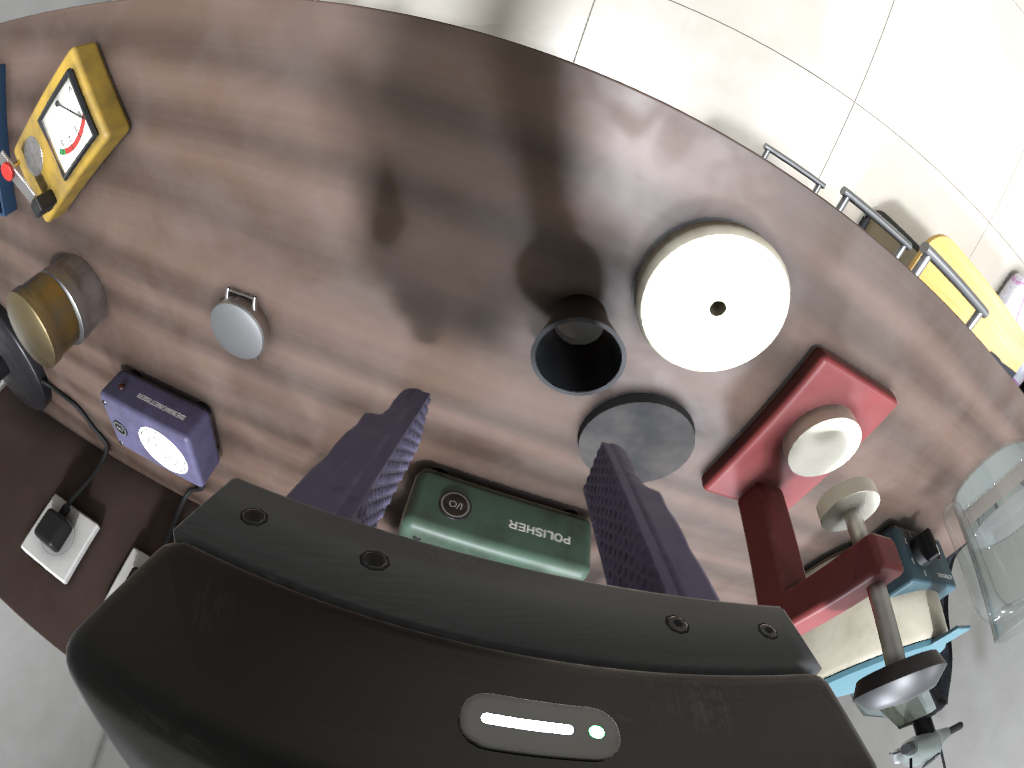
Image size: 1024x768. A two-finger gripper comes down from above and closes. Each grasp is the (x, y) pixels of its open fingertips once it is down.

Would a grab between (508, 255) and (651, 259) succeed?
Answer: No

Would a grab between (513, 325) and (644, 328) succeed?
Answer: Yes

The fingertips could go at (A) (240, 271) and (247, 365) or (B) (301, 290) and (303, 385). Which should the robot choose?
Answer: A

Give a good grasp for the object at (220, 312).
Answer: [[209, 283], [277, 358]]

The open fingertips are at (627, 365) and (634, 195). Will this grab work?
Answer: No

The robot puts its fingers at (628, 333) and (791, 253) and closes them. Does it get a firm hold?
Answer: No

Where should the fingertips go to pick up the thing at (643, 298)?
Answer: [[676, 369], [687, 202]]

